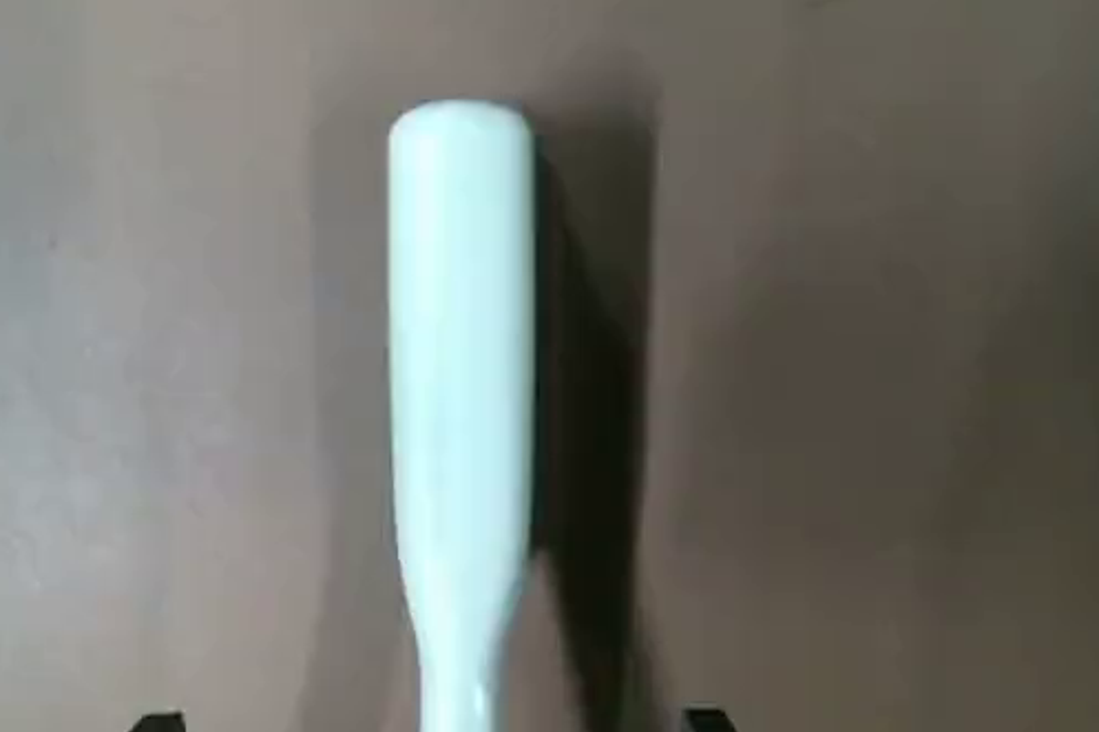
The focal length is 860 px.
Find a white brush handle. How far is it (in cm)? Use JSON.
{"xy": [458, 153], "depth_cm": 21.7}
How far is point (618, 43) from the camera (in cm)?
26.5
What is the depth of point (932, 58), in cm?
25.8
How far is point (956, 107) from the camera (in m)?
0.260
